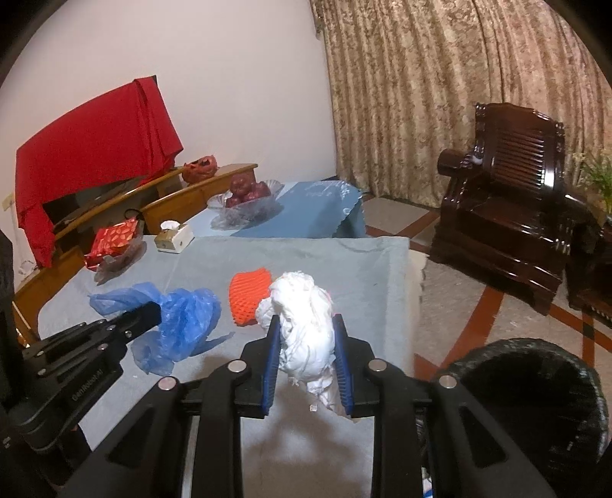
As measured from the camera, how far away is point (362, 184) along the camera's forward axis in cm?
235.1

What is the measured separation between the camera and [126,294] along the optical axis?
0.127m

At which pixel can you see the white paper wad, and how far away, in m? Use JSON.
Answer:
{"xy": [301, 326], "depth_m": 0.105}

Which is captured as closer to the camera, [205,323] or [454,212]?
[205,323]

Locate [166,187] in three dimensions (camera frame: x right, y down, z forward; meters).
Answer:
(-0.861, -0.447, 1.213)

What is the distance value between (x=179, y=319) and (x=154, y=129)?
1.374 meters

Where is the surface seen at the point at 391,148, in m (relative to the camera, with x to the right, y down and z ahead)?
(0.796, -1.041, 1.904)

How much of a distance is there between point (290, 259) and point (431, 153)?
1.851 m

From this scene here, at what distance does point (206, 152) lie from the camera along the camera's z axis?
1.539m

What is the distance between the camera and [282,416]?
0.221 metres

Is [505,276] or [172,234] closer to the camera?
[172,234]

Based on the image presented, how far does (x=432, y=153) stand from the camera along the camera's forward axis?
1639 millimetres

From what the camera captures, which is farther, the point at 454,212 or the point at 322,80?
the point at 322,80

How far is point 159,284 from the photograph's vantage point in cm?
49.7

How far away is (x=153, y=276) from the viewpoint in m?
0.534

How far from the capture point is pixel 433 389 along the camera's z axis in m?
0.063

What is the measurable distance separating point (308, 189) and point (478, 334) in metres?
0.953

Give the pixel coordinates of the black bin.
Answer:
(536, 387)

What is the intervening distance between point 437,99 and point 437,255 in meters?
1.326
